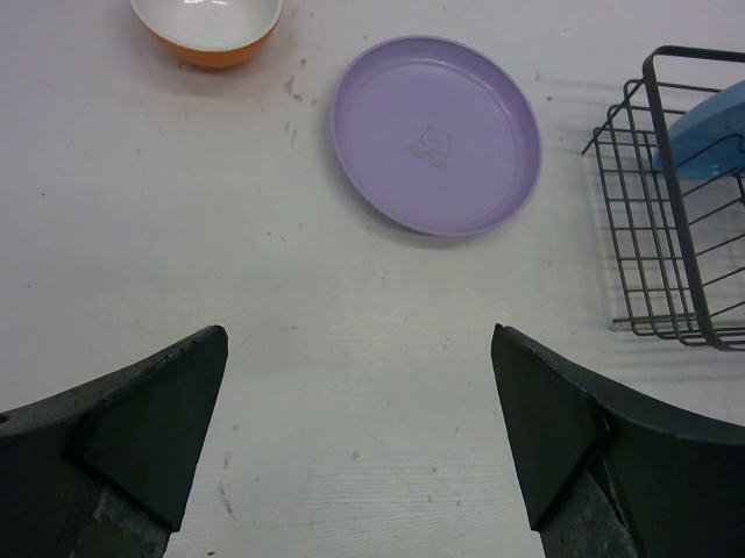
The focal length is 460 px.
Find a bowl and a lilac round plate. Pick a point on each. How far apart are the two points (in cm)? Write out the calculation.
Bowl: at (213, 34), depth ≈ 39.6 cm
Lilac round plate: at (435, 128), depth ≈ 42.5 cm
Gap in the image plane ≈ 21.3 cm
Depth gap = 42.5 − 39.6 = 2.9 cm
Distance = √(gap in the image plane² + depth gap²) = √(21.3² + 2.9²) = 21.5 cm
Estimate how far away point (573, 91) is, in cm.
48.1
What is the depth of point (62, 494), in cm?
7.2
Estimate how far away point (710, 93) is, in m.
0.53
